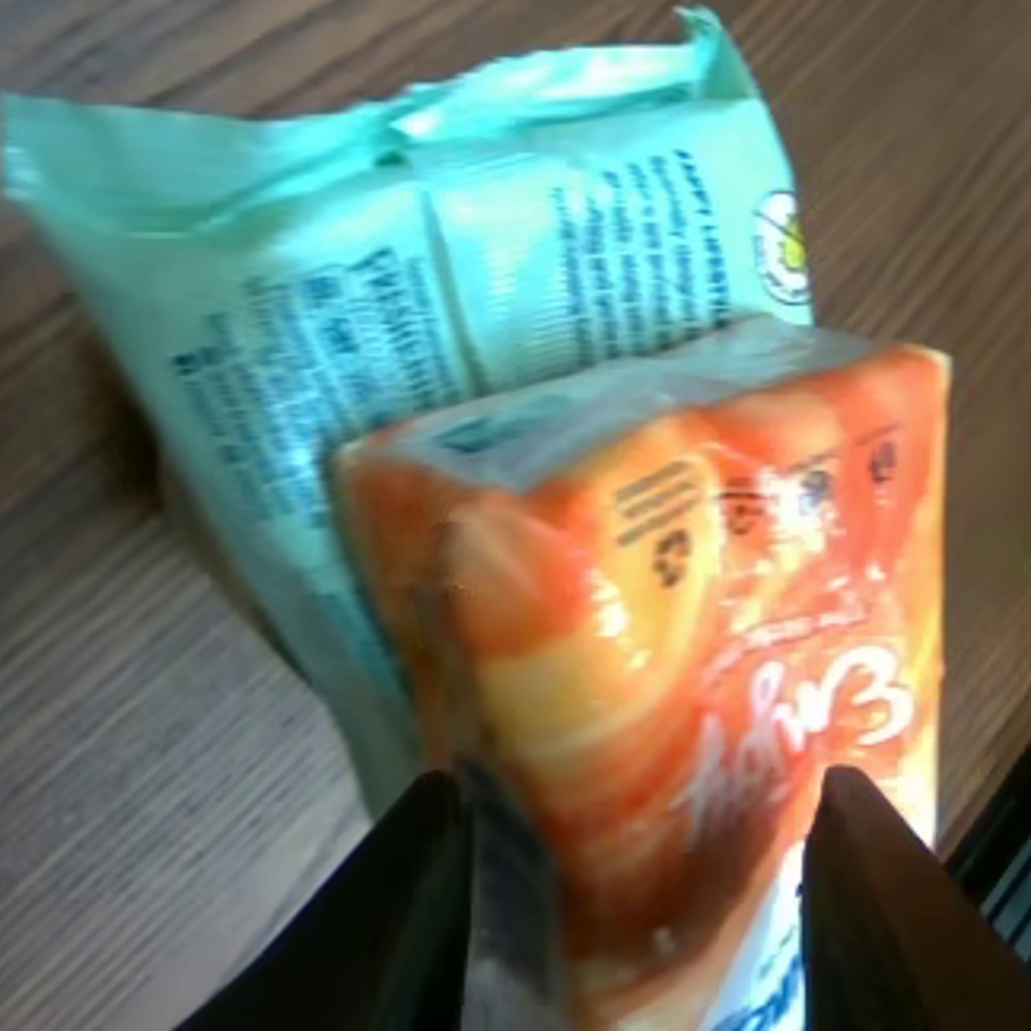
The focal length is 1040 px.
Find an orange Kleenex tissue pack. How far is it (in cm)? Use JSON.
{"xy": [641, 533], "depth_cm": 8.0}
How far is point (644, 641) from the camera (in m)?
0.08
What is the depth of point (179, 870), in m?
0.20
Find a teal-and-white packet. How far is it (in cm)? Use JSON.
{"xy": [357, 265], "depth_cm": 9.4}
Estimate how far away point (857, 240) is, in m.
0.28
